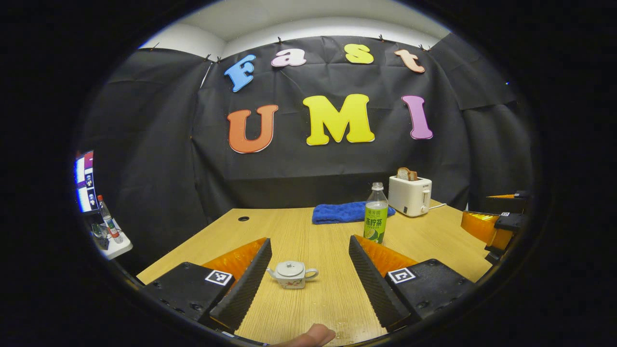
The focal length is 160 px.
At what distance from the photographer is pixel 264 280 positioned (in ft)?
0.85

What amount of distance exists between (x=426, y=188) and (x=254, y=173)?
2.593ft

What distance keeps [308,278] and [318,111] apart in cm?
76.9

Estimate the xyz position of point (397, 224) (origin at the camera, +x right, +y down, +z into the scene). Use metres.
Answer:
(0.324, 0.196, 0.461)

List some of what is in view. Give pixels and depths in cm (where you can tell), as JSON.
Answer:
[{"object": "blue towel", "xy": [343, 212], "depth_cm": 59.5}, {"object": "white toaster", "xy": [409, 195], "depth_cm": 48.9}, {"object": "small white teapot", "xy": [292, 274], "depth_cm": 21.9}, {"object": "water bottle", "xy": [376, 212]}]

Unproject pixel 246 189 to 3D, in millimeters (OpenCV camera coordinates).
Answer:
(-323, 74, 771)

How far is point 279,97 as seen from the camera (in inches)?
29.33

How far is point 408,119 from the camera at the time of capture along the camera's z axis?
0.64 metres

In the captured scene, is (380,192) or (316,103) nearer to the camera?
(380,192)

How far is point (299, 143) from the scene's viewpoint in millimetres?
736

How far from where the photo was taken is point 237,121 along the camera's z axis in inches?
30.14

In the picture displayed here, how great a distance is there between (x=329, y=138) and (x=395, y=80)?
61.5 cm

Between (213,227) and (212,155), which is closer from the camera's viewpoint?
(213,227)

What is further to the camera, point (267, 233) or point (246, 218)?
point (246, 218)

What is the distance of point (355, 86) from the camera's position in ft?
2.23

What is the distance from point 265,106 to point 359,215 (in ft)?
2.55

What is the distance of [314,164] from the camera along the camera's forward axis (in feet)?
2.40

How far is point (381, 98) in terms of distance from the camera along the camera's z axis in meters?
0.66
